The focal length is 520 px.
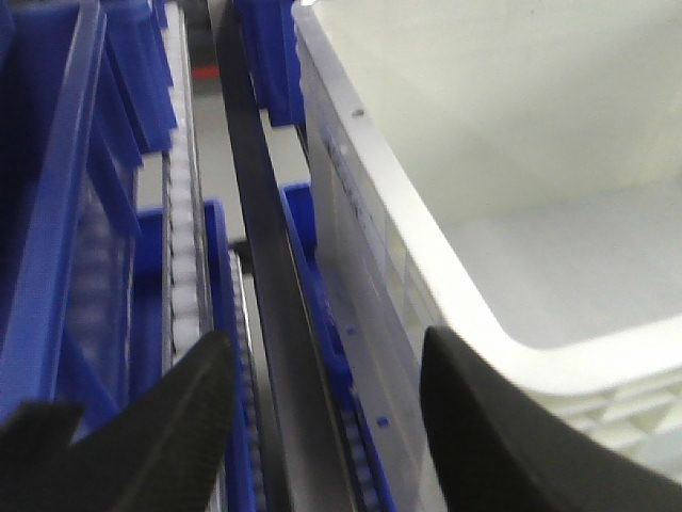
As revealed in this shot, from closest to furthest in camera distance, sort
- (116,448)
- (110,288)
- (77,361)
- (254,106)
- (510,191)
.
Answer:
(116,448), (77,361), (110,288), (510,191), (254,106)

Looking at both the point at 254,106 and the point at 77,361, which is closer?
the point at 77,361

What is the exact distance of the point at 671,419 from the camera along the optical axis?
0.591 feet

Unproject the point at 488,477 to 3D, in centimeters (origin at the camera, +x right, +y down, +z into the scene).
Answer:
(2.5, 3.7, 8.1)

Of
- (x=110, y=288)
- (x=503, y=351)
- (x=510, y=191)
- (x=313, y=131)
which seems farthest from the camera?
(x=510, y=191)

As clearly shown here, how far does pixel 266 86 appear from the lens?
611 mm

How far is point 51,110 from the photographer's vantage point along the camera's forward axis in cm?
48.7

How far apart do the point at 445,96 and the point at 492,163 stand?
0.089 meters

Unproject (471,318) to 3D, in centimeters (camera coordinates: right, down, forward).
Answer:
(4.3, 2.6, 15.9)

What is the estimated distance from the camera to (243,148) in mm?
574

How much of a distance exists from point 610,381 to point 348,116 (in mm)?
152

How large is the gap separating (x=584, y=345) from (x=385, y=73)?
27.2 cm

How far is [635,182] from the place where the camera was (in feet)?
1.696

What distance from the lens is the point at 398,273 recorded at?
207 millimetres

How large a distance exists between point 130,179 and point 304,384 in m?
0.276

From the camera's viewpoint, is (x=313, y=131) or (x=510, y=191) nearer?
(x=313, y=131)

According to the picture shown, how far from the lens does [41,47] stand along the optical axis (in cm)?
45.7

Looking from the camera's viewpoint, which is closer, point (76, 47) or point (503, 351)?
point (503, 351)

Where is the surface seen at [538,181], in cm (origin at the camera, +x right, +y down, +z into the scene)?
(19.5, -4.6, 48.7)

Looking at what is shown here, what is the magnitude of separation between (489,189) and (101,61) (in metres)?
0.355

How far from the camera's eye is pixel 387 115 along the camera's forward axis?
40.1cm

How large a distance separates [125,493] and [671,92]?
0.528m

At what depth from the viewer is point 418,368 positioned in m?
0.216
